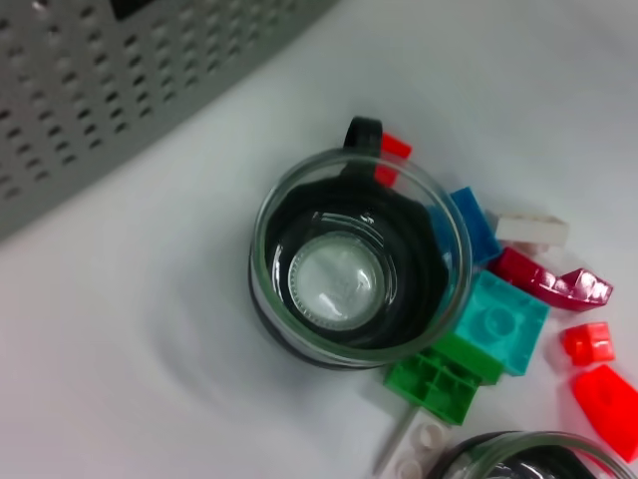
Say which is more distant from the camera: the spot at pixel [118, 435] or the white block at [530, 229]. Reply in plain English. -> The white block at [530, 229], by depth.
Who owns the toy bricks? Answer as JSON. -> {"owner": null, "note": "can't tell from the photo"}
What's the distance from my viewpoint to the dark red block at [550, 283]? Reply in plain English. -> 249 mm or so.
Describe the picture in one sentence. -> A clear glass cup with a dark handle and dark band stands on a white surface beside colorful toy bricks, with part of a similar cup at the bottom edge and a gray perforated object at the upper left.
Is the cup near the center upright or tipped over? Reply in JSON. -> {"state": "upright"}
